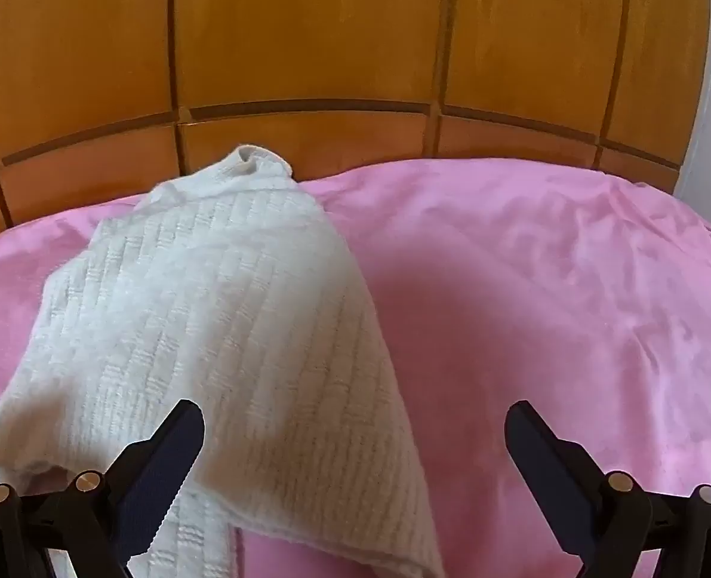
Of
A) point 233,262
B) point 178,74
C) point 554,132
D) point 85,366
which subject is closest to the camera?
point 85,366

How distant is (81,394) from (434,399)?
10.12 inches

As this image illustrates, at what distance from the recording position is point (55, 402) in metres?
0.199

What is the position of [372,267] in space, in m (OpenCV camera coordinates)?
(0.017, -0.021, 0.362)

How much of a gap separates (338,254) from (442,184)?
0.229 m

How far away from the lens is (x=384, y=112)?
0.483 m

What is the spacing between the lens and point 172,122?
423mm

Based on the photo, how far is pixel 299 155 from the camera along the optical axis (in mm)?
493

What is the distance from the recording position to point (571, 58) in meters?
0.455

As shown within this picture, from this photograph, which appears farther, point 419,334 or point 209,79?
point 209,79

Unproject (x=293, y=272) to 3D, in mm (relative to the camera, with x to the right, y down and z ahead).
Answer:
(-51, -14, 299)

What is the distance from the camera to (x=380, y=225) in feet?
1.398

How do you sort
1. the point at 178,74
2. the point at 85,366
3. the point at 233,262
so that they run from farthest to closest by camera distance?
the point at 178,74 > the point at 233,262 > the point at 85,366

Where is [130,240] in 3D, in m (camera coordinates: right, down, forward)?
(-0.218, -0.049, 0.309)

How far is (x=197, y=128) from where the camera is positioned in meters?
0.436

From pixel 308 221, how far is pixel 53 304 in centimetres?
26.2

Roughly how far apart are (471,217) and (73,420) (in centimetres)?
45.4

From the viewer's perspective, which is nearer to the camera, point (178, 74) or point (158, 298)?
point (158, 298)

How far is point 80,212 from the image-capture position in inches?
16.63

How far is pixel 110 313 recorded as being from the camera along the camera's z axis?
259 millimetres

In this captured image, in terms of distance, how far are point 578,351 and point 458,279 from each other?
0.444ft

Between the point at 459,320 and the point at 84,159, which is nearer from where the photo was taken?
the point at 459,320

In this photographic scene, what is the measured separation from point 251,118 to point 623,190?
0.625m
